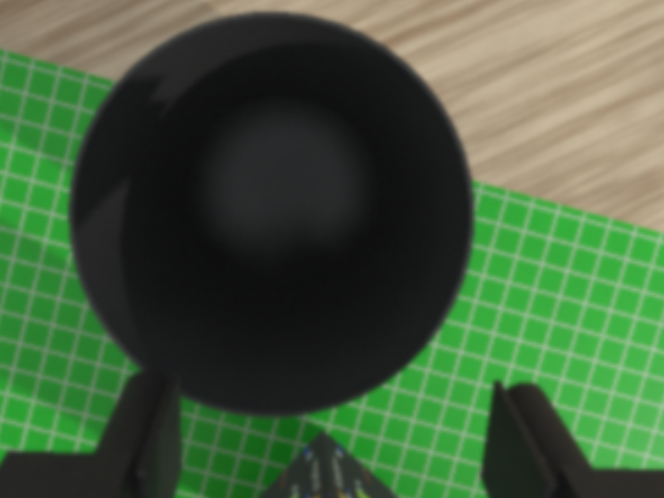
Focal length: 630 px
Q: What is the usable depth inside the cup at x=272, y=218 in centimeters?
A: Approximately 12.7 cm
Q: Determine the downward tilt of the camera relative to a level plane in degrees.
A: Approximately 82°
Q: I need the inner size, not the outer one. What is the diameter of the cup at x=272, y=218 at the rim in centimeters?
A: Approximately 8.9 cm
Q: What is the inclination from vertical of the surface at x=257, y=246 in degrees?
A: Approximately 90°
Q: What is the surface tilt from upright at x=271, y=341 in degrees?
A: Approximately 1°
